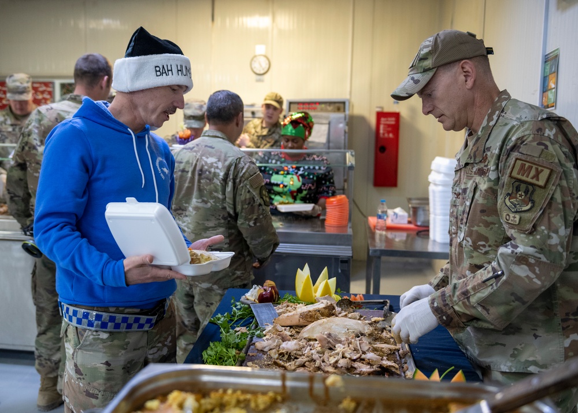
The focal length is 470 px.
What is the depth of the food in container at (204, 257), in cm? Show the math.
Opposite edges: (190, 260), (218, 258)
Actual size: about 9.7 cm
Size in the image = sqrt((218 - 190)^2 + (260 - 258)^2) = 28 px
Depth = focal length * actual size / size in the image = 470 * 9.7 / 28 = 162.8 cm
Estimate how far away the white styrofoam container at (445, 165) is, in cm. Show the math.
Opposite edges: (431, 163), (455, 166)
Actual size: about 17.2 cm
Size in the image = sqrt((455 - 431)^2 + (166 - 163)^2) = 24 px
Depth = focal length * actual size / size in the image = 470 * 17.2 / 24 = 336.8 cm
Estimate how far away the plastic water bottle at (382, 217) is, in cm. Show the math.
Opposite edges: (383, 199), (380, 231)
Actual size: about 27.4 cm
Size in the image = sqrt((383 - 380)^2 + (231 - 199)^2) = 32 px
Depth = focal length * actual size / size in the image = 470 * 27.4 / 32 = 402.4 cm
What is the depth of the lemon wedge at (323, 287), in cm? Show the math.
Opposite edges: (315, 292), (333, 292)
Actual size: about 7.6 cm
Size in the image = 333 - 315 = 18 px
Depth = focal length * actual size / size in the image = 470 * 7.6 / 18 = 198.4 cm
